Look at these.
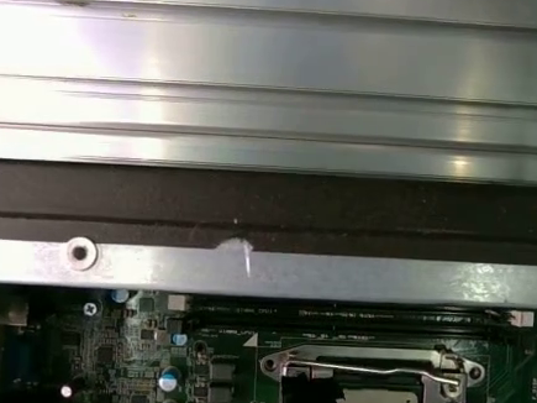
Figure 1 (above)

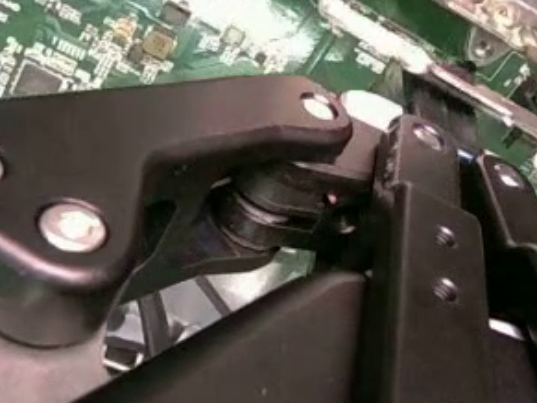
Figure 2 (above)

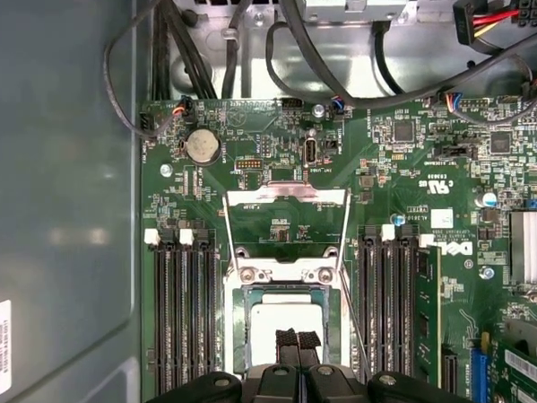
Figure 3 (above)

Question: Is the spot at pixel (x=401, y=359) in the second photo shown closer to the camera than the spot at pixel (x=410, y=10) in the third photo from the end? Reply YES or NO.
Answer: YES

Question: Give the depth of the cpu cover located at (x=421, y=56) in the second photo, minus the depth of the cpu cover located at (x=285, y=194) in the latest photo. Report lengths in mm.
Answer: -61mm

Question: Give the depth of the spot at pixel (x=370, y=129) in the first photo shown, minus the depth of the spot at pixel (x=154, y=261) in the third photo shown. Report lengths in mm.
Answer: 41mm

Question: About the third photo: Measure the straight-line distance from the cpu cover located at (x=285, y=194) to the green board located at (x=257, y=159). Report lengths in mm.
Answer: 28mm

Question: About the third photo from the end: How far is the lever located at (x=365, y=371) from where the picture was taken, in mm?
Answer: 217mm

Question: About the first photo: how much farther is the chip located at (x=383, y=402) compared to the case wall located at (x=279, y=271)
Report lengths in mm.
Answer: 138mm

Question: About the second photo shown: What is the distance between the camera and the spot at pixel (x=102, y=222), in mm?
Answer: 76mm

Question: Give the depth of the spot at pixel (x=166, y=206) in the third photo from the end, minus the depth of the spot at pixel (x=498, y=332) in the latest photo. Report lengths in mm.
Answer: -135mm

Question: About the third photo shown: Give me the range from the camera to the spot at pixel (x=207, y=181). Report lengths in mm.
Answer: 221mm

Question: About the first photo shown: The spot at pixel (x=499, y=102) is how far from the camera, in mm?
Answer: 251mm

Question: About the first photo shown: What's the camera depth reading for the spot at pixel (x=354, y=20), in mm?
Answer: 249mm

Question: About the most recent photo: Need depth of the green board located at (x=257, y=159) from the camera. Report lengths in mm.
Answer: 219mm

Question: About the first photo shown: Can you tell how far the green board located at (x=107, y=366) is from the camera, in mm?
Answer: 220mm

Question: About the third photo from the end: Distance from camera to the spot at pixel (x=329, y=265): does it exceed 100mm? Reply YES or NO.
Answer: NO

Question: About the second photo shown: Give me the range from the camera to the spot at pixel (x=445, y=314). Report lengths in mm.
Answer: 80mm

